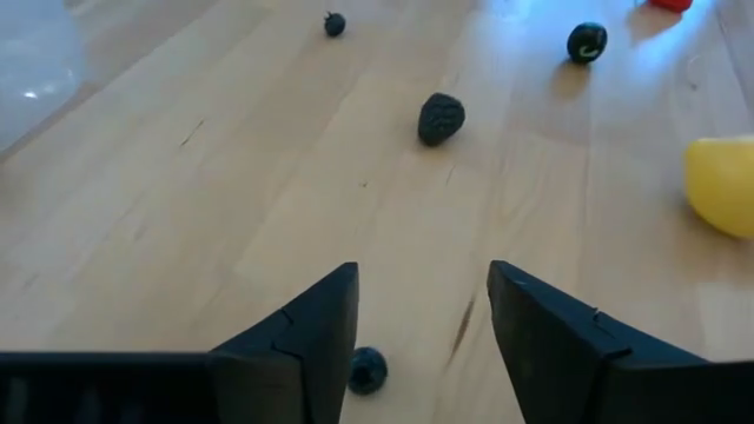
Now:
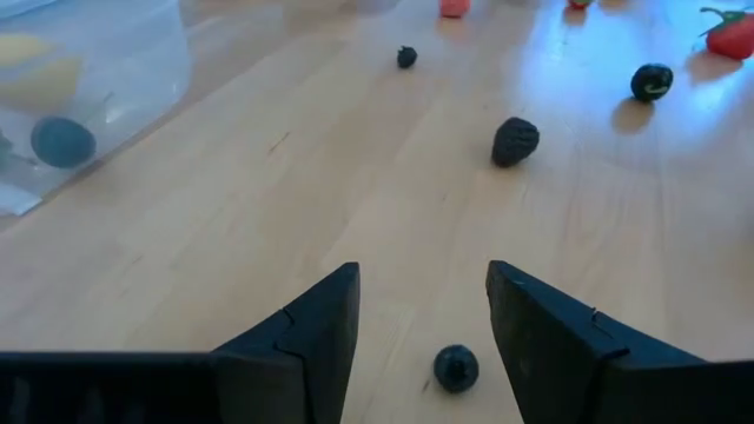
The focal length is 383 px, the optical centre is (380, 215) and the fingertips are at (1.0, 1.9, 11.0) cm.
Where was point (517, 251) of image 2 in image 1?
[440, 237]
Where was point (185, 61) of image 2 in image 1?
[77, 45]
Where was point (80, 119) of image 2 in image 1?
out of view
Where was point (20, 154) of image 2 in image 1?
out of view
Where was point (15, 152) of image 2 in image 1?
out of view
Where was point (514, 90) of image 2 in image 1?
[448, 55]
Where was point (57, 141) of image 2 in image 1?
out of view
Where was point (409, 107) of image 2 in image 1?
[335, 83]
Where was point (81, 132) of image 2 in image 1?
out of view
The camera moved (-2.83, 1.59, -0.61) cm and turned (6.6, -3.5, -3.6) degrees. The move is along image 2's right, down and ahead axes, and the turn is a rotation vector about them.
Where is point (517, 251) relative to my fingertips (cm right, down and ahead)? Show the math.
Match in image 1: (440, 237)
Lens distortion: small
With the camera's turn undone = (440, 237) rotated by (-6.6, 3.5, 3.6) degrees = (462, 287)
Parallax in x = 462 - 517 = -55 px
Pixels from centre = 462 - 380 = 82 px
Depth = (focal length · move right - pixels from centre · move ahead) / parallax = (383 · (-2.83) - 82 · (-0.61)) / (-55) = (-1083.89 - (-50.02)) / (-55) = -1033.87 / (-55) = 18.8 cm
Right of the camera = (x - centre x) · depth / focal length = (517 - 380) · 18.8 / 383 = 6.7 cm
Down from the camera = (y - centre y) · depth / focal length = (251 - 215) · 18.8 / 383 = 1.8 cm
From the fingertips = (right, down, depth) - fingertips = (6.7, 1.8, 18.8) - (1.0, 1.9, 11.0) = (5.7, -0.1, 7.8) cm
Between the fingers? no
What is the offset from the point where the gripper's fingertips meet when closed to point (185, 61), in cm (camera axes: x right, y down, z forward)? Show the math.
Match in image 1: (77, 45)
Lens distortion: small
With the camera's turn undone = (77, 45) rotated by (-6.6, 3.5, 3.6) degrees = (134, 85)
Parallax in x = 134 - 185 = -51 px
Pixels from centre = 134 - 380 = -246 px
Depth = (focal length · move right - pixels from centre · move ahead) / parallax = (383 · (-2.83) - (-246) · (-0.61)) / (-51) = (-1083.89 - 150.06) / (-51) = -1233.95 / (-51) = 24.2 cm
Right of the camera ≈ -12.5 cm
Down from the camera ≈ -9.8 cm
From the fingertips = (right, down, depth) - fingertips = (-12.5, -9.8, 24.2) - (1.0, 1.9, 11.0) = (-13.5, -11.7, 13.2) cm
Between the fingers? no
